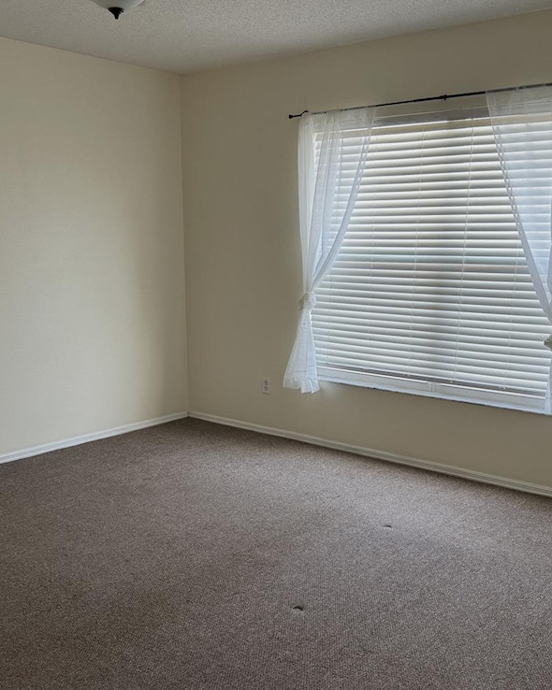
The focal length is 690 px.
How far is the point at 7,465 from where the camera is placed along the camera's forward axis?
15.1 ft

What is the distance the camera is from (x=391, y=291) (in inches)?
178

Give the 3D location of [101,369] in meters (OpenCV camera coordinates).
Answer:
(-1.31, 0.19, 5.20)

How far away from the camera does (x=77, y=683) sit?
2.39 meters

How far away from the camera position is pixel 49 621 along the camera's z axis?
9.08ft

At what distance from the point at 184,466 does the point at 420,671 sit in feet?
8.05

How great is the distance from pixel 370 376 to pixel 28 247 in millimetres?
2474

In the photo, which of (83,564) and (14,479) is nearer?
(83,564)

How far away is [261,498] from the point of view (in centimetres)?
404

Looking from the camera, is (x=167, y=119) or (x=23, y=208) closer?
(x=23, y=208)

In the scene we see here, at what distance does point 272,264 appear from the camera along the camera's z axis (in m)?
5.15

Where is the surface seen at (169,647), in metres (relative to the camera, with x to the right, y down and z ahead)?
(-0.40, 1.13, 2.59)

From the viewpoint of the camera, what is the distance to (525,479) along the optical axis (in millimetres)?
4116

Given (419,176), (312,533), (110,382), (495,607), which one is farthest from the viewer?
(110,382)

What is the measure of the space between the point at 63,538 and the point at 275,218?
8.84 feet

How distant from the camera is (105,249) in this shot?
5.13m

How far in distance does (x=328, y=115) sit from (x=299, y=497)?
8.25 feet

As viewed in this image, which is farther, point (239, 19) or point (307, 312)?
point (307, 312)

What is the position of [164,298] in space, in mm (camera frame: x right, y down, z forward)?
(-910, -377, 5611)

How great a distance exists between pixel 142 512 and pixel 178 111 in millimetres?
3294

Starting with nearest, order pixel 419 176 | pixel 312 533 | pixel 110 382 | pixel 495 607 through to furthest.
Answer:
pixel 495 607 → pixel 312 533 → pixel 419 176 → pixel 110 382

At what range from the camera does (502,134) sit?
3914 millimetres

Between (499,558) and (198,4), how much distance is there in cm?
325
